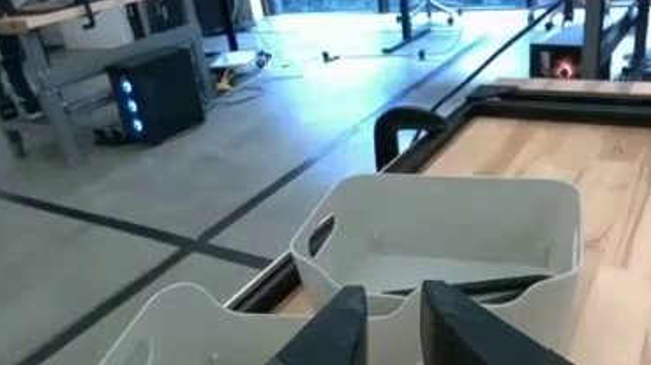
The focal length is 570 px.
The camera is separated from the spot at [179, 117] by 3.70 meters.
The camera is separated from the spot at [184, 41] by 3.79 meters.
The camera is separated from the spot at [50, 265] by 2.35 meters.
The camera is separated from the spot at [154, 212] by 2.70 meters.
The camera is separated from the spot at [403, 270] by 0.50 meters.
